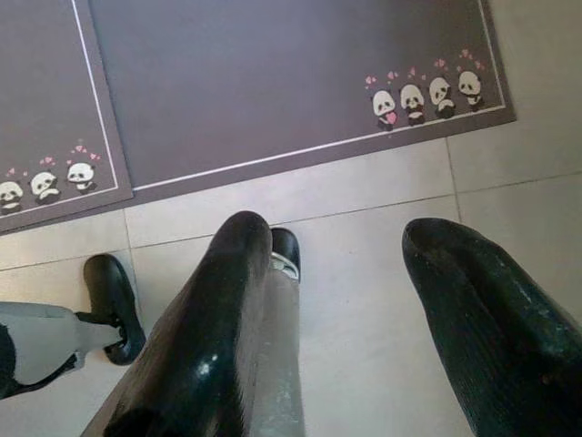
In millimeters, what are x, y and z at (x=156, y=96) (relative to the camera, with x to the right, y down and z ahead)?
(-226, -200, 617)

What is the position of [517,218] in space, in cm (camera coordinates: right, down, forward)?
(38.0, 0.7, 61.2)

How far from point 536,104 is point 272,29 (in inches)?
18.03

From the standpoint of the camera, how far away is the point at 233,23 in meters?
0.613

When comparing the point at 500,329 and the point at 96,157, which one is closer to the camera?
the point at 500,329

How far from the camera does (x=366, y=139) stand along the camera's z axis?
0.612 meters

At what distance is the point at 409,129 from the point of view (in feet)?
2.003

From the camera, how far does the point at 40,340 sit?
0.386 meters

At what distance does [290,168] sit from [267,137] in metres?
0.064

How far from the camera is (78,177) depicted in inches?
24.49

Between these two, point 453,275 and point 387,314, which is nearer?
point 453,275

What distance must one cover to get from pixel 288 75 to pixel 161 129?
233mm

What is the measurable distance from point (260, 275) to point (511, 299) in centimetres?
4.8

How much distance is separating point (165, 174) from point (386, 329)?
45.3 centimetres

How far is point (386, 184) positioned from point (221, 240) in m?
0.564

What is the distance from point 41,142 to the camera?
621 millimetres

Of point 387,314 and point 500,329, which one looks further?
point 387,314

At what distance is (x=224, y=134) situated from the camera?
0.617 metres

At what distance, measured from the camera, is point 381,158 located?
61.3 centimetres

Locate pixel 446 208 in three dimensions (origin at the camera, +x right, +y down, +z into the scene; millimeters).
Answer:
(259, -9, 612)

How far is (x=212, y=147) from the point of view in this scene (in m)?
0.618
